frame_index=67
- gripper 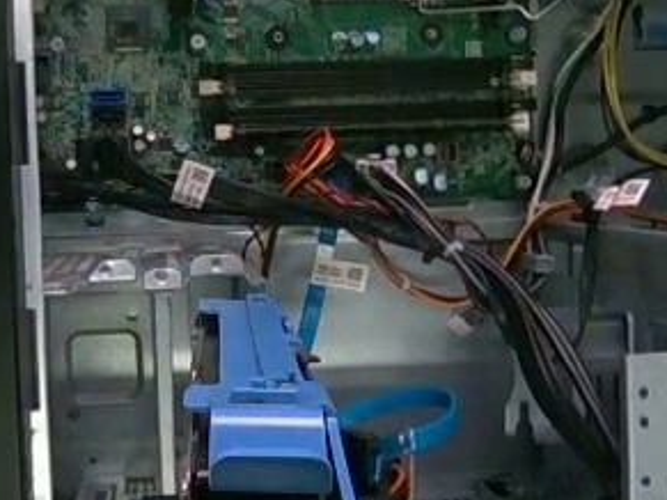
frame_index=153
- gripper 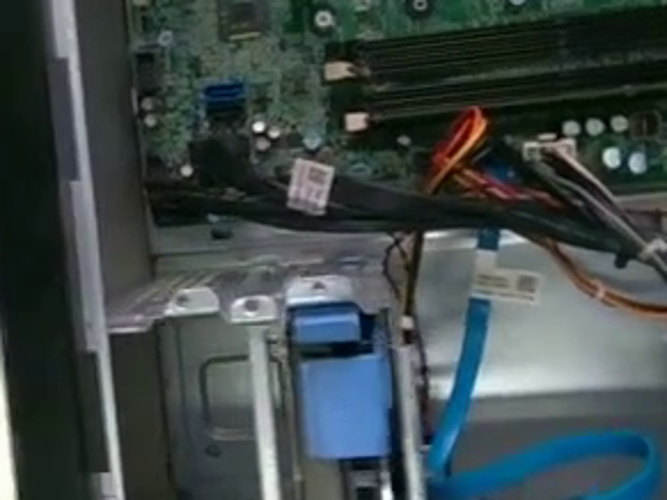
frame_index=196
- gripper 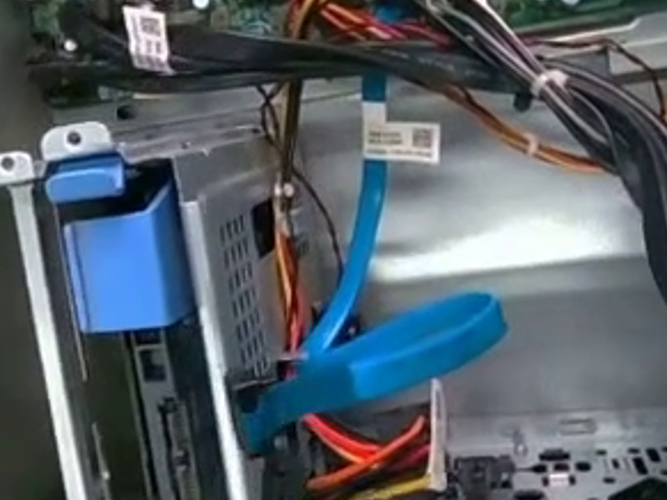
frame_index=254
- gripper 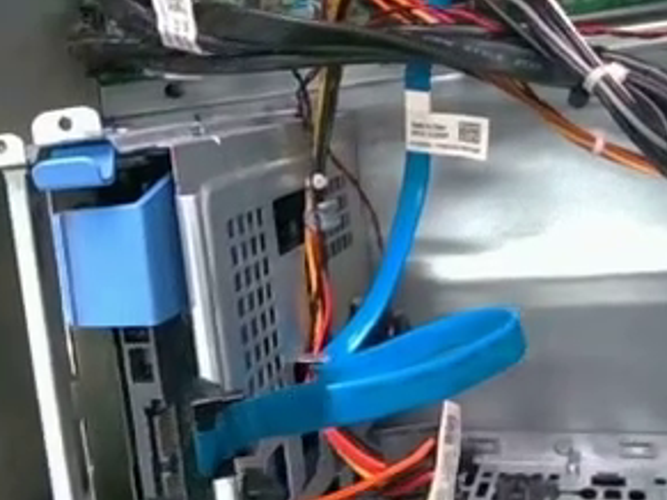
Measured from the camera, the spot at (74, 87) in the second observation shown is 9 inches away.
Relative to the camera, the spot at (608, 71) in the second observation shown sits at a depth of 14 inches.
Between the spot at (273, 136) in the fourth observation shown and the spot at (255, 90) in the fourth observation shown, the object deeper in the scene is the spot at (255, 90) in the fourth observation shown.
